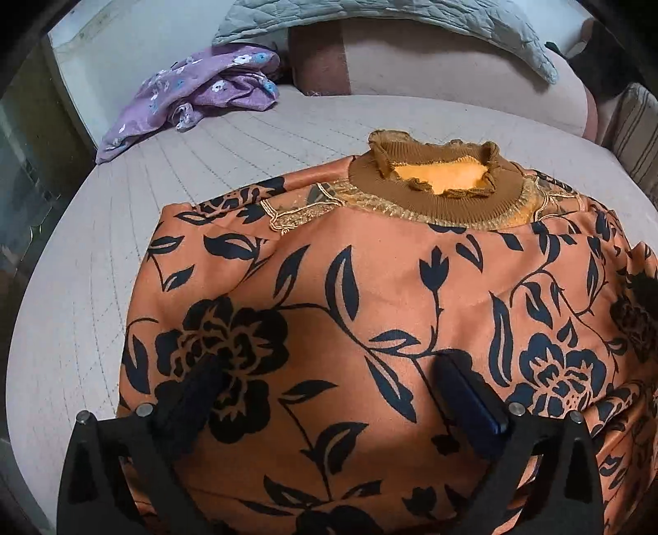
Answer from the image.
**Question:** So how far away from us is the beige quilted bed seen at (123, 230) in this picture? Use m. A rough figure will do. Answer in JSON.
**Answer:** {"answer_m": 0.20}

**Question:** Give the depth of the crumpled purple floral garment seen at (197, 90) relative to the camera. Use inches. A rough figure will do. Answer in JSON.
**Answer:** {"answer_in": 10}

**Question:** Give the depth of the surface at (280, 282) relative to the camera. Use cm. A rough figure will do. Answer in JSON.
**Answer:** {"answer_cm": 11}

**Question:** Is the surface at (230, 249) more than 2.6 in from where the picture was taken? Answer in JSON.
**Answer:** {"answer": true}

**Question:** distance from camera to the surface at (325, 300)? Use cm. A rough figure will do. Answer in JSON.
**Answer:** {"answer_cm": 11}

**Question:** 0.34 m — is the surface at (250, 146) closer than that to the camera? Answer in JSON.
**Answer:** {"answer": true}

